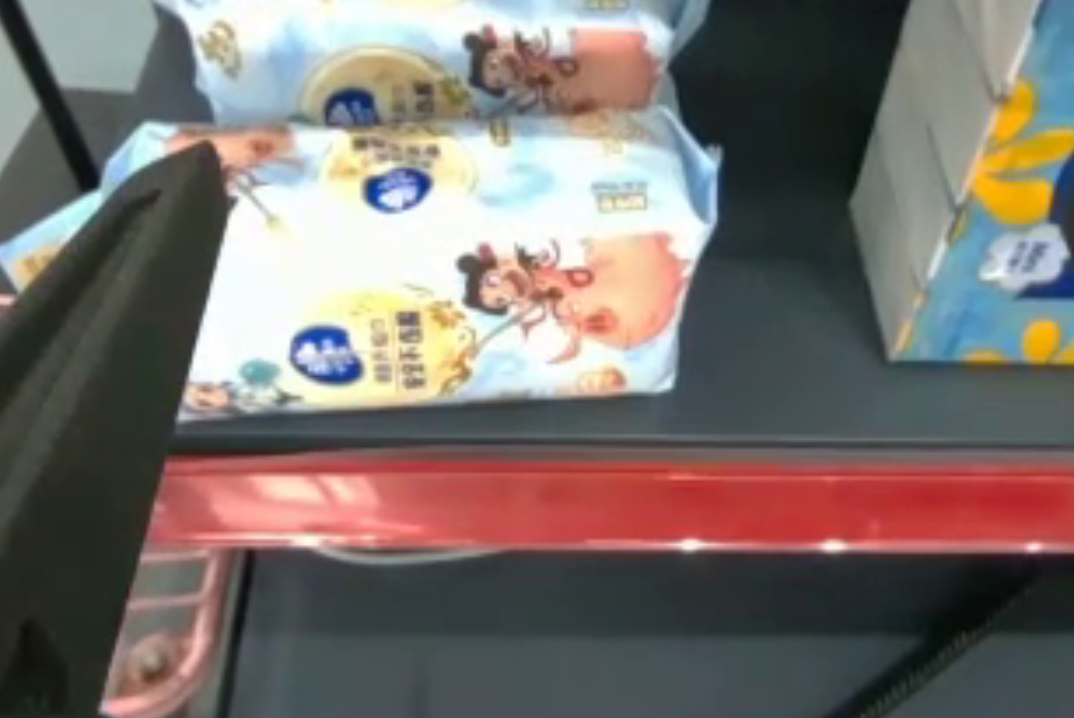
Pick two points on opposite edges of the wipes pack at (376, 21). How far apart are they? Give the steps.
Physical size: about 22.1 cm
Endpoints: (187, 21), (697, 21)
Apparent size = 697 - 187 = 510 px
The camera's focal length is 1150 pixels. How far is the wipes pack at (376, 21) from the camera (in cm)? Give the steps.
Depth = focal length * physical size / apparent size = 1150 * 22.1 / 510 = 49.8 cm
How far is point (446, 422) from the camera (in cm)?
46.2
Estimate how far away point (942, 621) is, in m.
0.83
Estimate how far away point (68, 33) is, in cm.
138.2
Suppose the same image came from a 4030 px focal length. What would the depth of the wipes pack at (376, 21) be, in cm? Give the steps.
Depth = focal length * physical size / apparent size = 4030 * 22.1 / 510 = 174.6 cm
